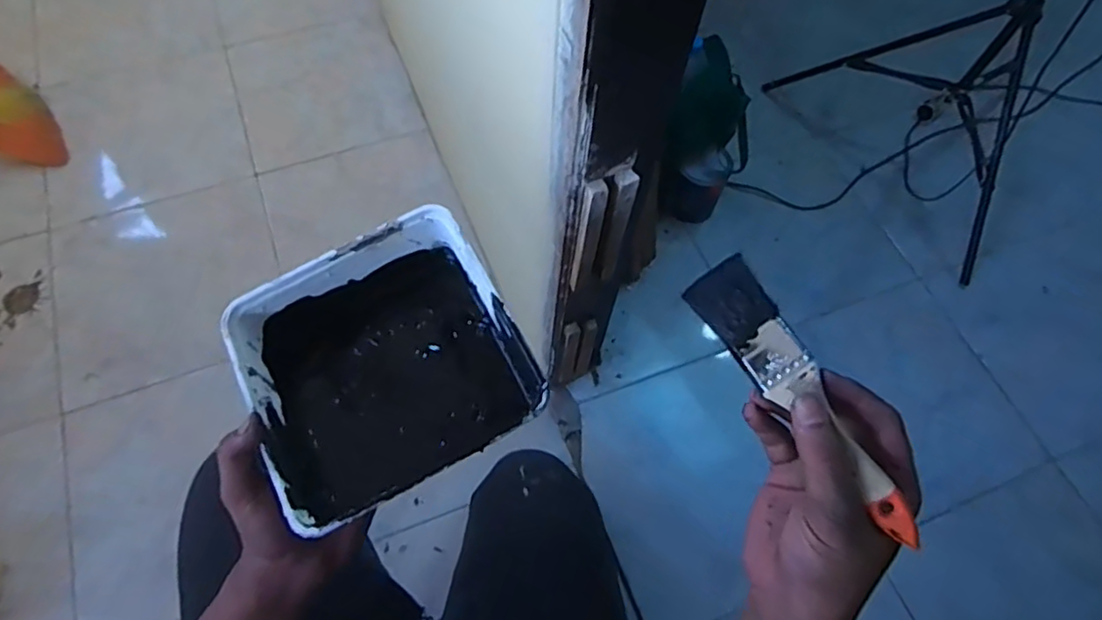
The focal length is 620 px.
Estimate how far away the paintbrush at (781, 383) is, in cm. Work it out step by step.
Edge pixels: (716, 264), (916, 549)
Physical span across the line of sight: about 19.7 cm
Apparent span = sqrt((916 - 716)^2 + (549 - 264)^2) = 348 px
Distance from the camera = focal length * physical span / apparent span = 620 * 19.7 / 348 = 35.1 cm
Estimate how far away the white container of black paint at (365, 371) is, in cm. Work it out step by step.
Edge pixels: (262, 461), (520, 331)
Physical span across the line of sight: about 22.7 cm
Apparent span = sqrt((520 - 262)^2 + (461 - 331)^2) = 289 px
Distance from the camera = focal length * physical span / apparent span = 620 * 22.7 / 289 = 48.7 cm
